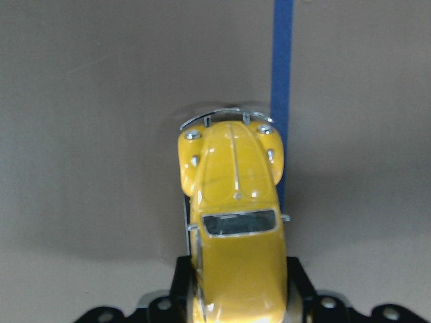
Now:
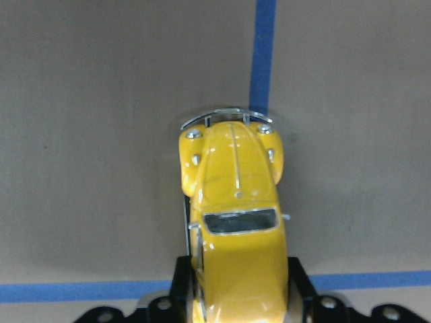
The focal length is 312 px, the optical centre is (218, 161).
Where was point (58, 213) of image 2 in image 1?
out of view
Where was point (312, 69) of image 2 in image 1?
[320, 199]
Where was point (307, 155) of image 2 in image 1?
[318, 273]
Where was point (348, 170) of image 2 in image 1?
[356, 282]
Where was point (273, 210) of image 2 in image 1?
moved
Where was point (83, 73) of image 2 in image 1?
[111, 224]
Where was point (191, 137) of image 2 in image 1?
moved
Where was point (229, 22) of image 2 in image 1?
hidden
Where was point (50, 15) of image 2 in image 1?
[79, 177]
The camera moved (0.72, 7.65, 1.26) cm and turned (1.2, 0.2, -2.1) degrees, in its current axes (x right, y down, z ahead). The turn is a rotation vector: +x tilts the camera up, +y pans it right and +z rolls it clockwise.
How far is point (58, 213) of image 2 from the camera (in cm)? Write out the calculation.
Match in image 1: out of view, so can't triangulate
Depth by eye ≈ 15.8 cm
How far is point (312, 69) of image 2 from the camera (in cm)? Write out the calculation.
Match in image 1: (320, 199)
Lens distortion: small
Without the rotation = (320, 199) rotated by (-1.2, -0.2, 2.1) degrees = (318, 209)
Parallax in y = 209 - 69 = 140 px
Pixels from centre = 209 - 161 = 48 px
Depth = (focal length × move down - pixels from centre × move ahead) / parallax = (312 × 7.65 - 48 × 1.26) / 140 = (2386.8 - 60.48) / 140 = 2326.32 / 140 = 16.6 cm
